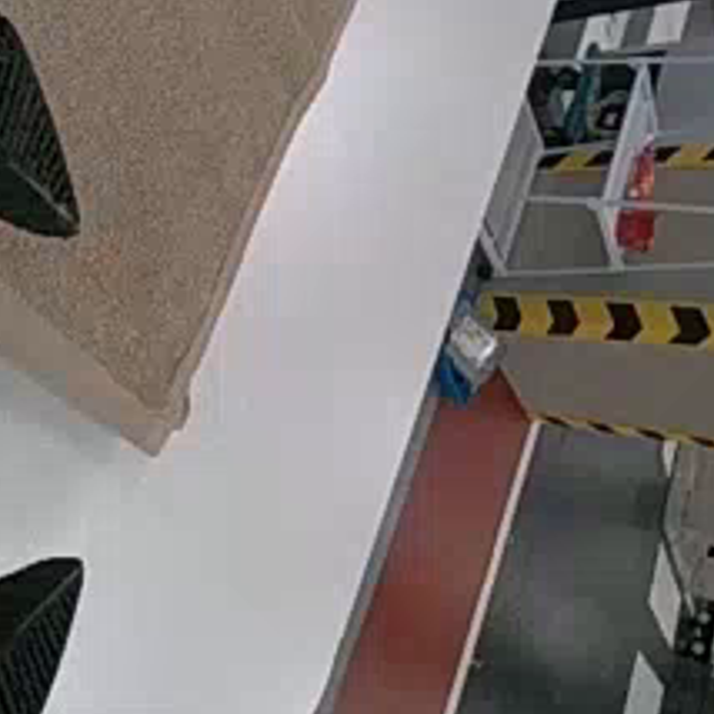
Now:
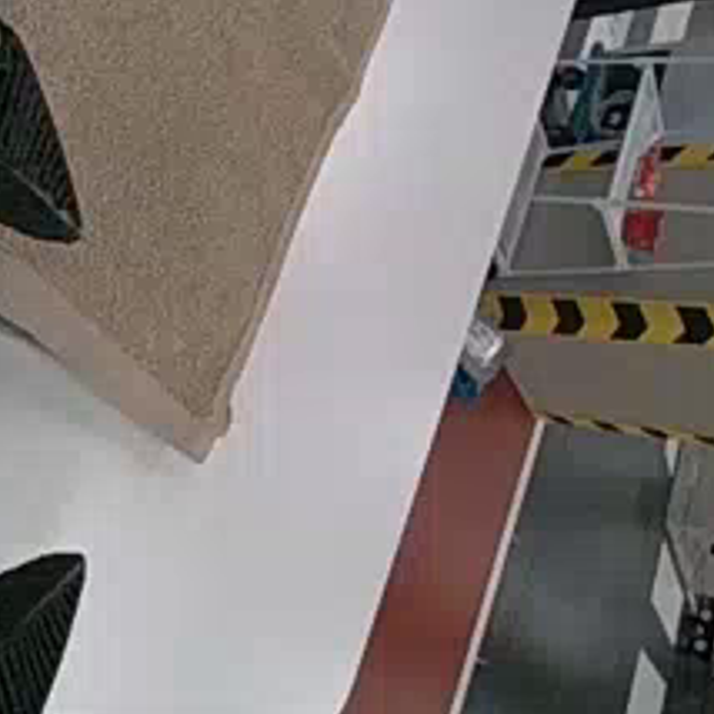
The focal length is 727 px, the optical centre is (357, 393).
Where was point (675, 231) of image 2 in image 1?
[671, 231]
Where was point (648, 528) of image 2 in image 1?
[647, 530]
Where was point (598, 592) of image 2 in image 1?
[595, 593]
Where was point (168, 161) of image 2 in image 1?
[117, 142]
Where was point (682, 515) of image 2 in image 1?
[679, 517]
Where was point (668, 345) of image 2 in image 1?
[663, 345]
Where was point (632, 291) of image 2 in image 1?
[626, 292]
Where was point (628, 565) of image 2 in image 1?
[626, 567]
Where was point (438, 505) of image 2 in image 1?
[433, 506]
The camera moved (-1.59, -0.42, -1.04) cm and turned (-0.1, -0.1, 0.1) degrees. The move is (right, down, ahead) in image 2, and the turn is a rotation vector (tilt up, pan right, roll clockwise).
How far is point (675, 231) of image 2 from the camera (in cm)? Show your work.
Same point in image 1: (671, 231)
Lens distortion: small
Corrected for the turn = (671, 231) rotated by (0.1, 0.1, -0.1) degrees = (672, 229)
Parallax in x = 672 - 675 = -3 px, too small to triangulate
Depth by eye: about 226.2 cm
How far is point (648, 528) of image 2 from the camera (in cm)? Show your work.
Same point in image 1: (647, 530)
Lens distortion: small
Corrected for the turn = (647, 530) rotated by (0.1, 0.1, -0.1) degrees = (649, 528)
Parallax in x = 649 - 648 = 1 px, too small to triangulate
Depth by eye: about 555.7 cm
